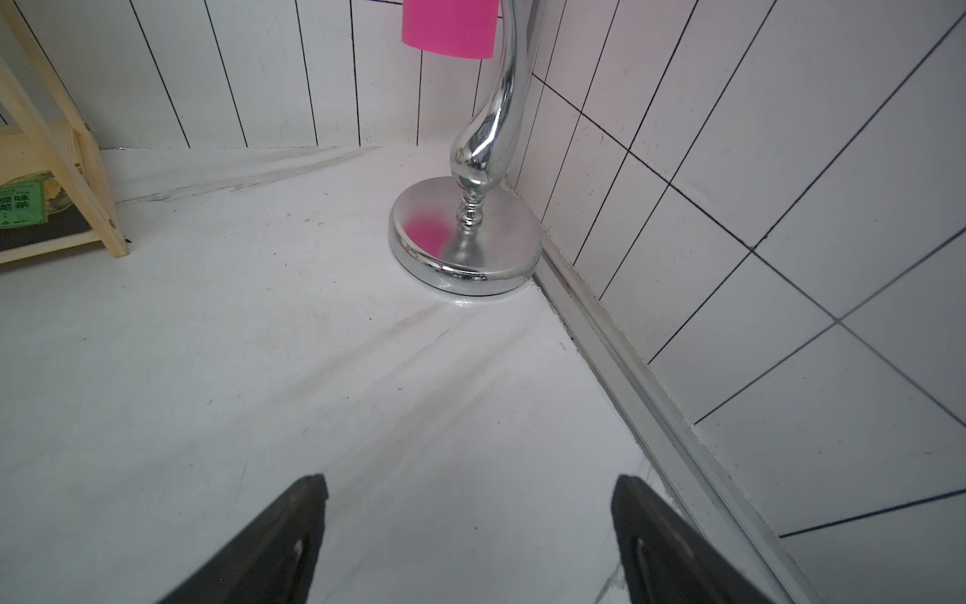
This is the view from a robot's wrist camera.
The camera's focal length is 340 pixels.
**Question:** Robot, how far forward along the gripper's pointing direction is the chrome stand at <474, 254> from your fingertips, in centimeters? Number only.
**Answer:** 22.5

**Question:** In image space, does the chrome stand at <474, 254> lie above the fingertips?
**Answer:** yes

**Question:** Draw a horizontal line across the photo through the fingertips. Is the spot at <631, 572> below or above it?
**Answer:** below

